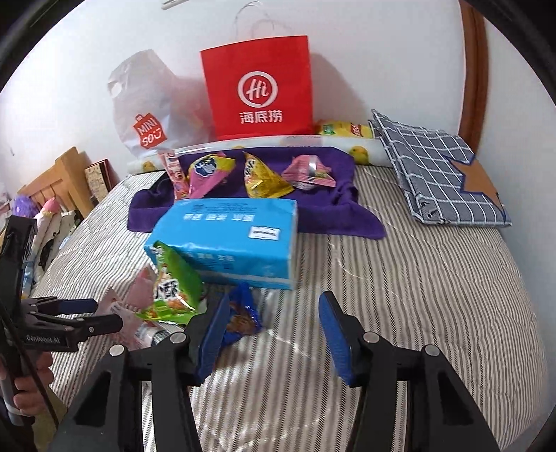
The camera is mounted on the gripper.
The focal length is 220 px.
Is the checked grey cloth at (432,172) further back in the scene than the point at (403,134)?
no
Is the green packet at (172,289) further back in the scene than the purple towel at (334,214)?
no
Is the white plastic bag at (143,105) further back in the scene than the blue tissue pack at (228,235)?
yes
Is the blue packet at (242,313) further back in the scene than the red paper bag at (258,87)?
no
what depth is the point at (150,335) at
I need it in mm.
139mm
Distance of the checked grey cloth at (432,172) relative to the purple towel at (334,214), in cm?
24.8cm
